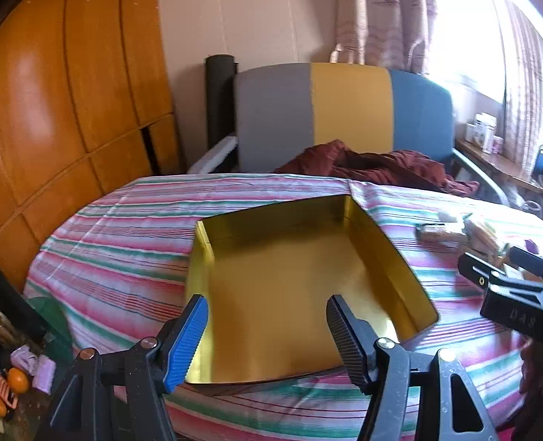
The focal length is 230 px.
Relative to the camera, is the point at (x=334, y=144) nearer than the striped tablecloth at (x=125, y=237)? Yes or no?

no

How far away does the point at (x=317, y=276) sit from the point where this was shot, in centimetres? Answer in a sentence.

Looking through the camera, the point at (x=317, y=276) is about 31.3 centimetres away.

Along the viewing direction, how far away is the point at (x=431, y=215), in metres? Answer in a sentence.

The point at (x=431, y=215) is at a depth of 0.414 metres.

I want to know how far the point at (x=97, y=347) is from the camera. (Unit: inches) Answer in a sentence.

Looking through the camera, the point at (x=97, y=347) is about 8.6 inches away.

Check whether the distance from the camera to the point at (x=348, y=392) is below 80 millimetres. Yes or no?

no

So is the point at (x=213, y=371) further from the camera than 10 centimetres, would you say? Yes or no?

yes

